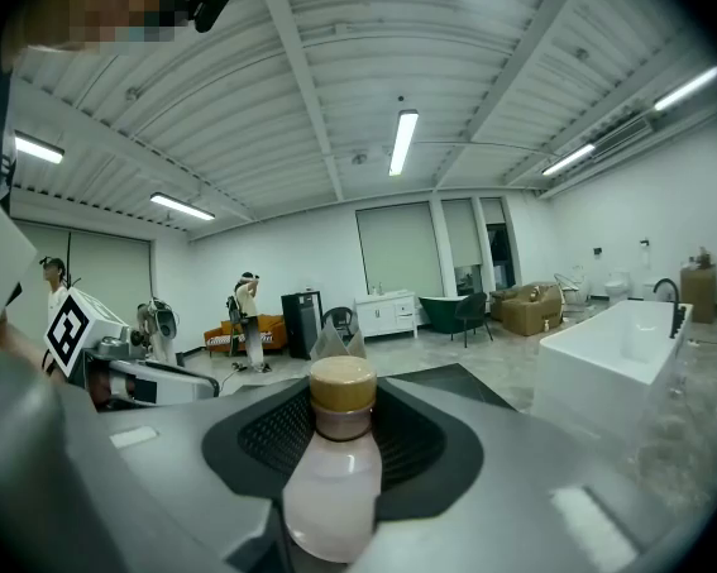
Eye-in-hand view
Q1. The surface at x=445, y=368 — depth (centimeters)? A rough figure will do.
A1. Approximately 58 cm.

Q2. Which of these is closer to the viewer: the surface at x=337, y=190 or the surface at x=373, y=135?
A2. The surface at x=373, y=135.

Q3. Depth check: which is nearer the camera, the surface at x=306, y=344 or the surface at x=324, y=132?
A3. The surface at x=324, y=132.

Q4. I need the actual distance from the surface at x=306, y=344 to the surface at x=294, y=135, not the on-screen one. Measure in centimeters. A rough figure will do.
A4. Approximately 278 cm.

